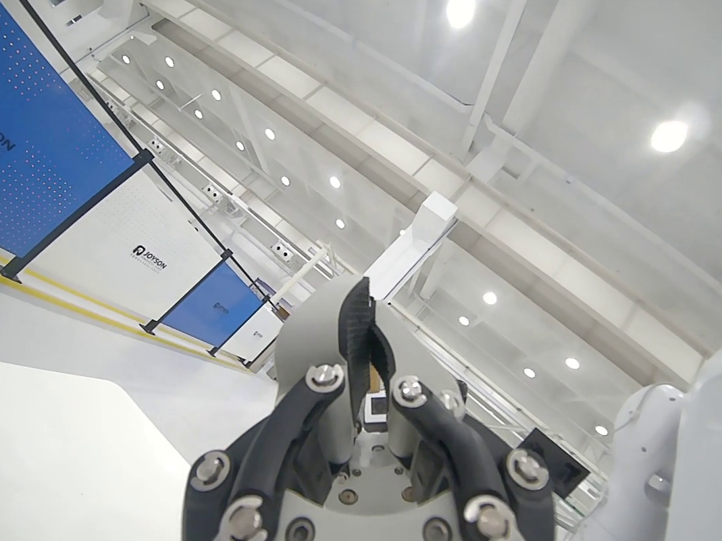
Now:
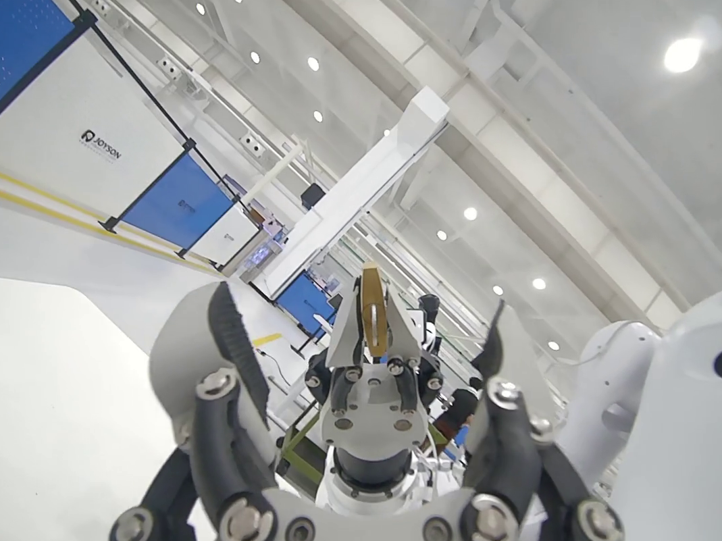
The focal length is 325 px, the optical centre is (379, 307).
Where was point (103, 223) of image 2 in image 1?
[144, 326]
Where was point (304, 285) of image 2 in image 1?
hidden
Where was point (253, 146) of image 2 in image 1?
[283, 253]
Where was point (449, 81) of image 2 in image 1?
[454, 185]
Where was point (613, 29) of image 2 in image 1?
[597, 126]
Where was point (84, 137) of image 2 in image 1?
[135, 251]
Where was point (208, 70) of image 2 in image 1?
[245, 193]
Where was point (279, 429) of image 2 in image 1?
hidden
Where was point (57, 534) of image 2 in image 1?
out of view
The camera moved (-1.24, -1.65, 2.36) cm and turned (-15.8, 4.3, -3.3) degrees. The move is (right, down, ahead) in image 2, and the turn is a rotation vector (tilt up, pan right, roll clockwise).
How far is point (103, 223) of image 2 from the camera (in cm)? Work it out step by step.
In image 1: (144, 326)
Lens distortion: too large to triangulate
Depth by eye ≈ 275.0 cm
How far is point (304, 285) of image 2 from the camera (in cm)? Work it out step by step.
In image 1: hidden, so can't triangulate
Depth by eye ≈ 608.4 cm
